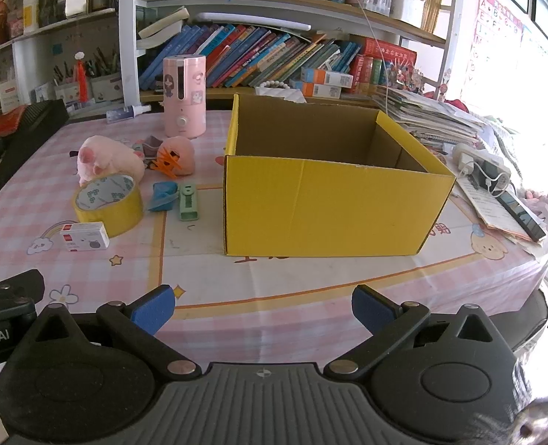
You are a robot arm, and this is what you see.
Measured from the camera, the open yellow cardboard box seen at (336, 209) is 26 cm away.
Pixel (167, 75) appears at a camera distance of 43 cm.
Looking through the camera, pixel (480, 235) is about 38 cm away.
